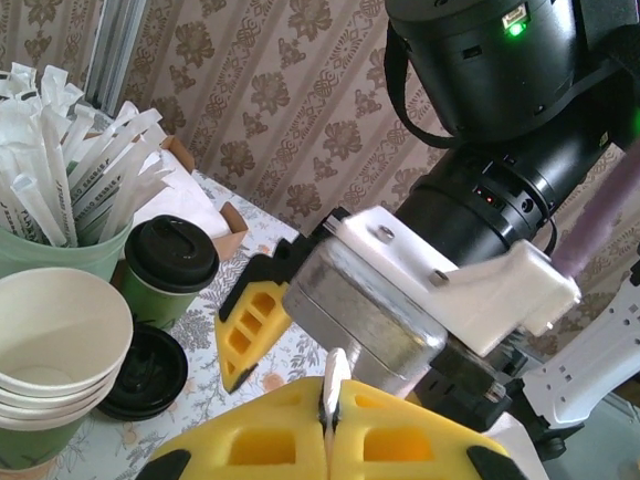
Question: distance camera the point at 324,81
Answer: 677 mm.

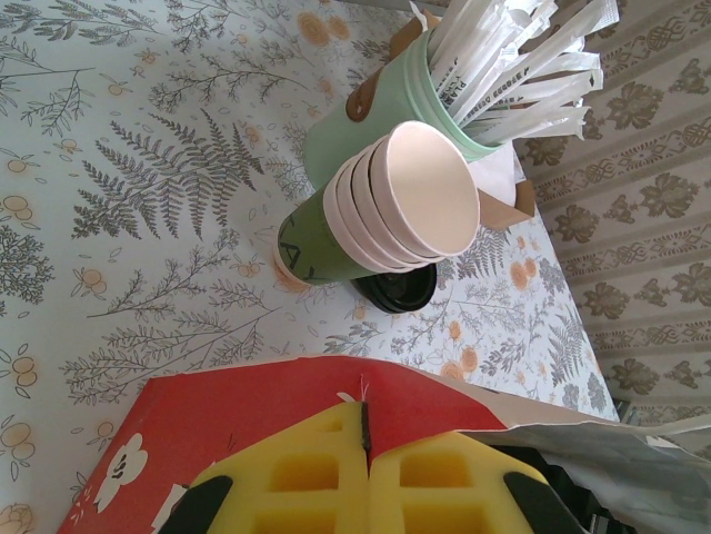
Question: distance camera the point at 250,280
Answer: 347 mm.

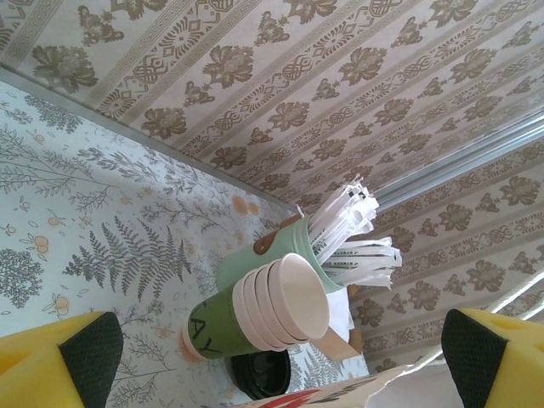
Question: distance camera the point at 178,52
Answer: 403 mm.

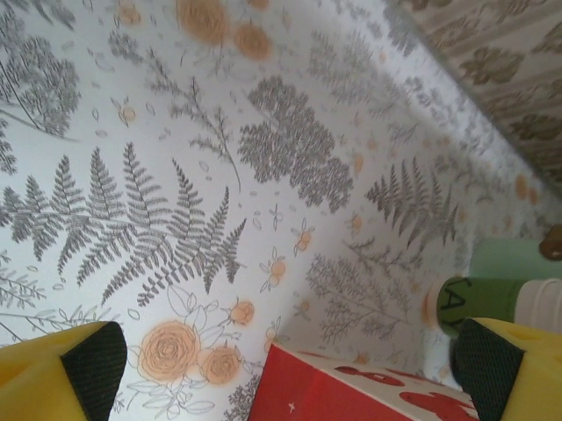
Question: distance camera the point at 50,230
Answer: 197 mm.

